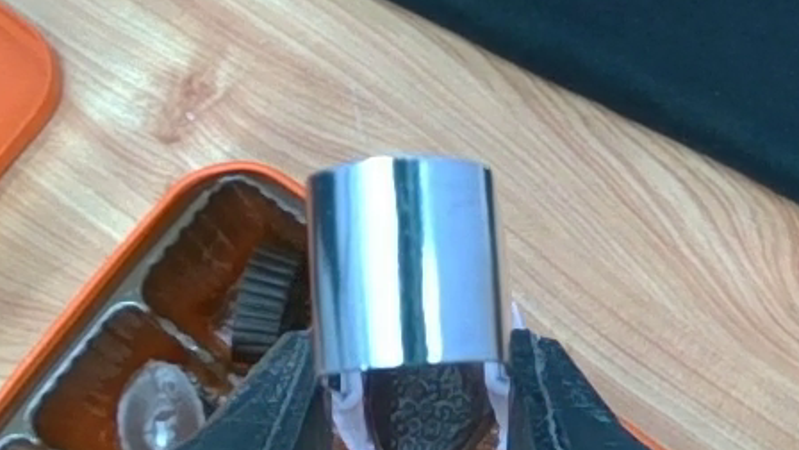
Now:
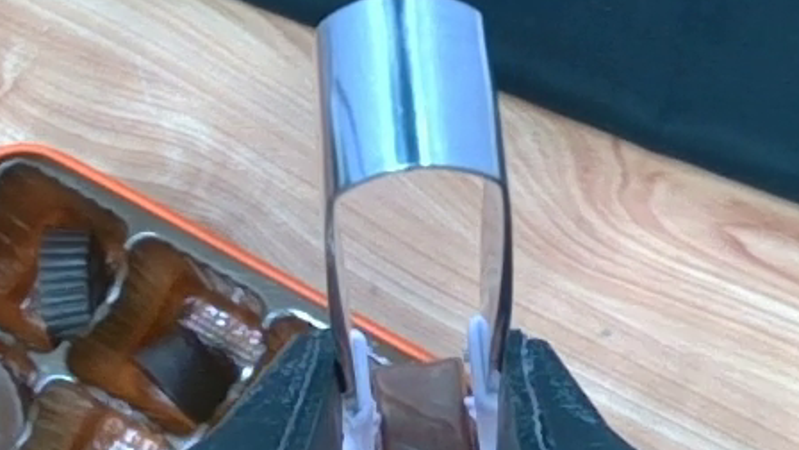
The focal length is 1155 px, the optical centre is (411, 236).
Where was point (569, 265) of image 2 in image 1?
[775, 353]
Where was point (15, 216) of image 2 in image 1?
[220, 231]
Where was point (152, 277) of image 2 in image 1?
hidden
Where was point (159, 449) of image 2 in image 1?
out of view
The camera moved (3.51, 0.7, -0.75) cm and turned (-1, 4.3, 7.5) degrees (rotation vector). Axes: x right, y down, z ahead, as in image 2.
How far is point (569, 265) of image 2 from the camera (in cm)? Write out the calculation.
In image 1: (775, 353)
Lens distortion: small
Corrected for the turn = (775, 353) rotated by (1, -4.3, -7.5) degrees = (692, 289)
Parallax in x = 692 - 569 = 123 px
Pixels from centre = 692 - 411 = 281 px
Depth = (focal length * move right - pixels from centre * move ahead) / parallax = (1155 * 3.51 - 281 * (-0.75)) / 123 = (4054.05 - (-210.75)) / 123 = 4264.8 / 123 = 34.7 cm
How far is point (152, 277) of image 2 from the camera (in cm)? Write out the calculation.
In image 1: hidden, so can't triangulate
Estimated depth: about 31.6 cm
